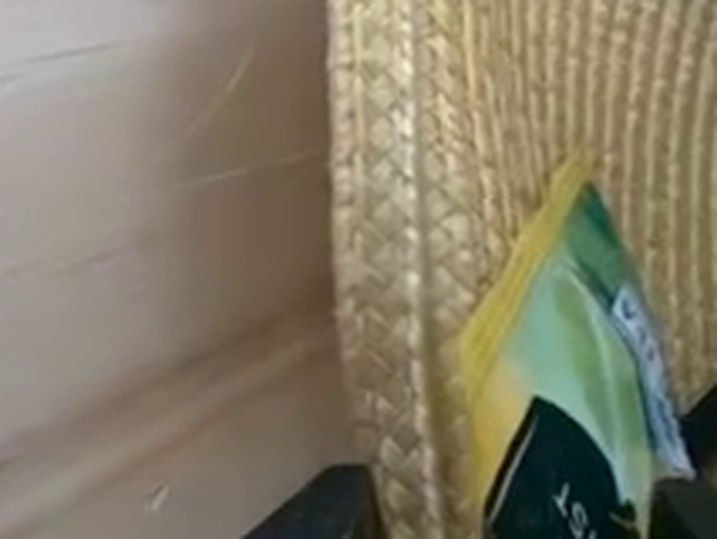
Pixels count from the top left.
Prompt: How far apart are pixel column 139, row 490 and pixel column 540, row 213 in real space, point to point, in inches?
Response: 2.3 in

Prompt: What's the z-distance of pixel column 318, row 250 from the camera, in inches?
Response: 5.0 in

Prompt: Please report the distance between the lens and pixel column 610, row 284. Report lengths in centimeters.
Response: 13.7 cm

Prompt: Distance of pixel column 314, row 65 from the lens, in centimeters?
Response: 13.1 cm

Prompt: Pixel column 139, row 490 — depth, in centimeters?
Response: 11.0 cm

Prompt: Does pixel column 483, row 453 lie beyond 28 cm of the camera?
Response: no

